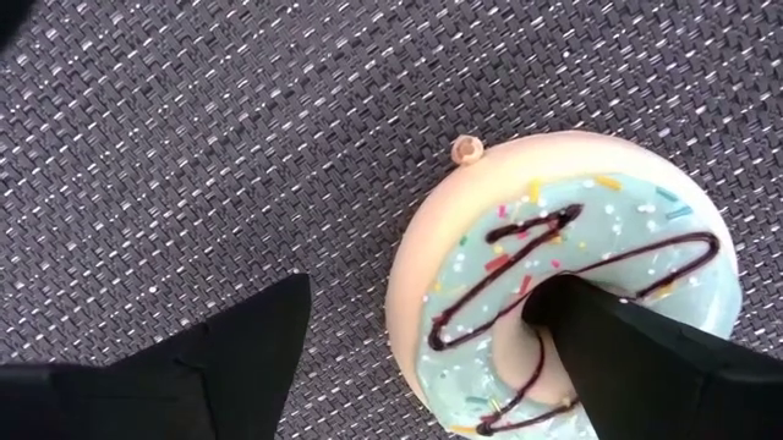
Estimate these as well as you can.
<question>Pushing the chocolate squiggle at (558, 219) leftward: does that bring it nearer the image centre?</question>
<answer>yes</answer>
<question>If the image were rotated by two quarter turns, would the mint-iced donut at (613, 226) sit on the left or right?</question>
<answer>left</answer>
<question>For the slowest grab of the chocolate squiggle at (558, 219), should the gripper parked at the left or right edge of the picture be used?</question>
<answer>left</answer>
